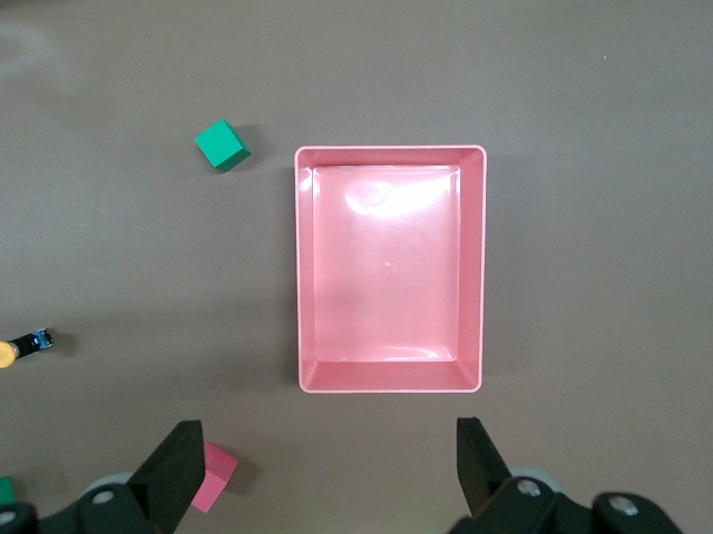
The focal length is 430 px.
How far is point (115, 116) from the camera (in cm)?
63.3
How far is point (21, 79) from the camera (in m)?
0.629
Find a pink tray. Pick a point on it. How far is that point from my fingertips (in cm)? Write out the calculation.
Where the fingertips would meet: at (330, 425), depth ≈ 16.4 cm
Pink tray: at (392, 216), depth ≈ 64.0 cm
Ahead = object depth − fingertip depth = 64.0 − 16.4 = 47.6 cm
Right of the fingertips ≈ 6.0 cm
Down from the fingertips ≈ -13.7 cm
Straight-line distance = √(ahead² + right² + down²) = √(47.6² + 6.0² + (-13.7)²) = 49.9 cm
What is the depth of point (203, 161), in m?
0.638
